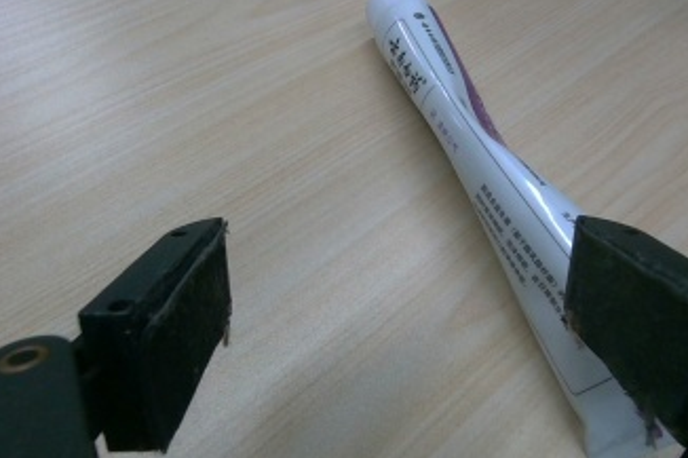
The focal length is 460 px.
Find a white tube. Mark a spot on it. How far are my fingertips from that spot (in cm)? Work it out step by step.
Where the fingertips would meet: at (402, 239), depth ≈ 11.4 cm
White tube: at (526, 214), depth ≈ 13.2 cm
Ahead = object depth - fingertip depth = 13.2 - 11.4 = 1.8 cm
Right of the fingertips ≈ 3.8 cm
Down from the fingertips ≈ -0.6 cm
Total distance = √(ahead² + right² + down²) = √(1.8² + 3.8² + (-0.6)²) = 4.2 cm
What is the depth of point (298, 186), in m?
0.171
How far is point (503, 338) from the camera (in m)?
0.142
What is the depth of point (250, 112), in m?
0.192
